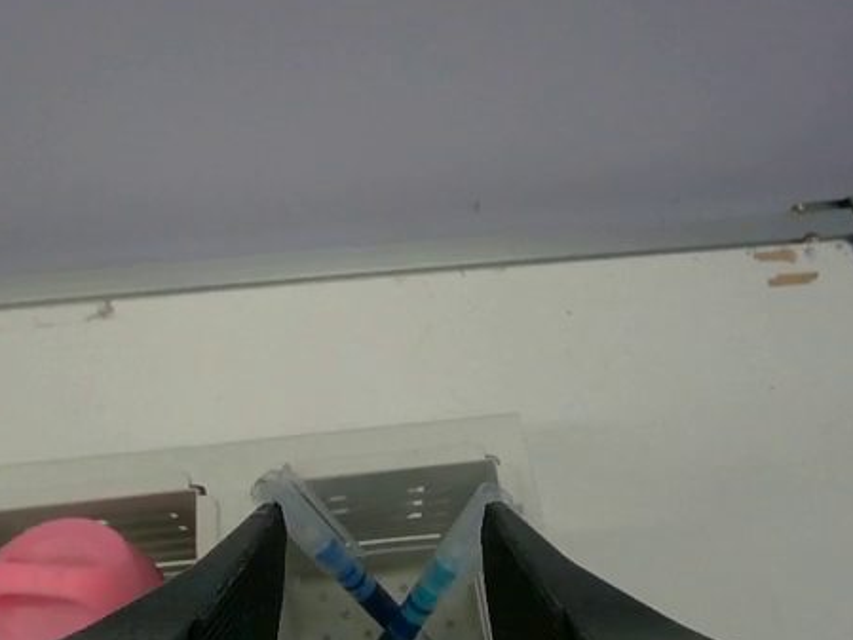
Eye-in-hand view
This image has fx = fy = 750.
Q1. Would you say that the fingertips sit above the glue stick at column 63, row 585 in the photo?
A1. yes

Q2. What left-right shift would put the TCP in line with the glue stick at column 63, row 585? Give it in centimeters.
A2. left: 8.2

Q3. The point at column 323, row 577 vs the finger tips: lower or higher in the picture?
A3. lower

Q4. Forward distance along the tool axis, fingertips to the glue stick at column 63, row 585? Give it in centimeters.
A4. 0.6

